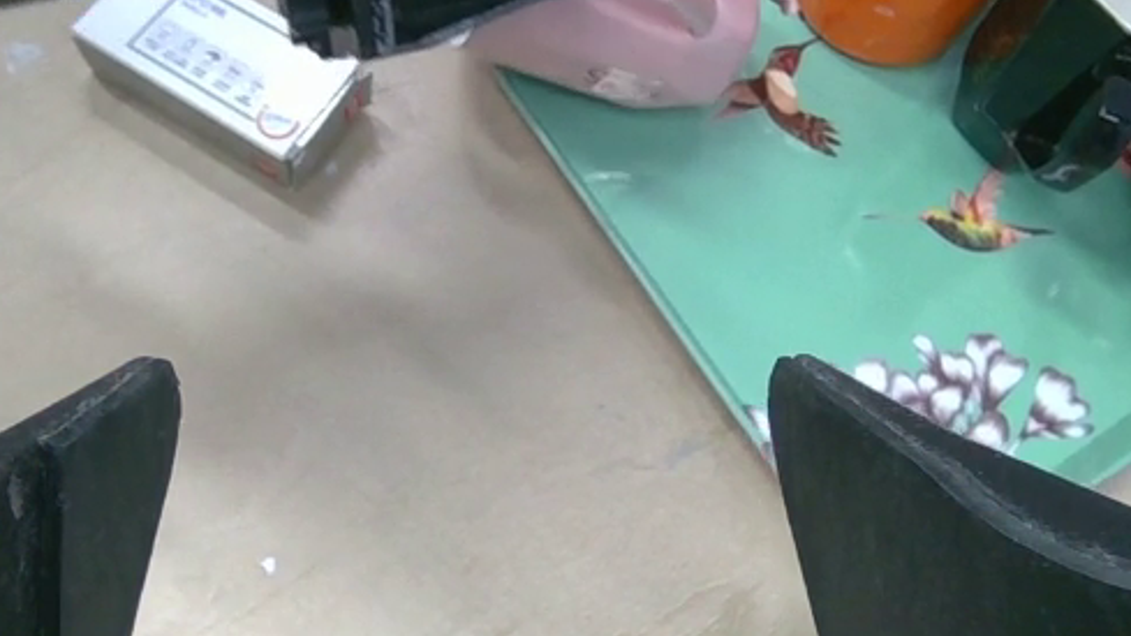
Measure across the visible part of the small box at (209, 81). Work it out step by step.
Actual size: about 5.9 cm
Edges: (184, 125), (256, 4)
Size in the image = sqrt((256 - 184)^2 + (125 - 4)^2) = 141 px
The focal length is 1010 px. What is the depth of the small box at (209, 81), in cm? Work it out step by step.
Distance = focal length * actual size / size in the image = 1010 * 5.9 / 141 = 42.3 cm
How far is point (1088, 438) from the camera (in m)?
0.398
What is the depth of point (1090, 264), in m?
0.429
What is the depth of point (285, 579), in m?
0.365
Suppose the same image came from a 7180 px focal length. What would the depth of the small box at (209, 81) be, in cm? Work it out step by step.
Distance = focal length * actual size / size in the image = 7180 * 5.9 / 141 = 300.4 cm
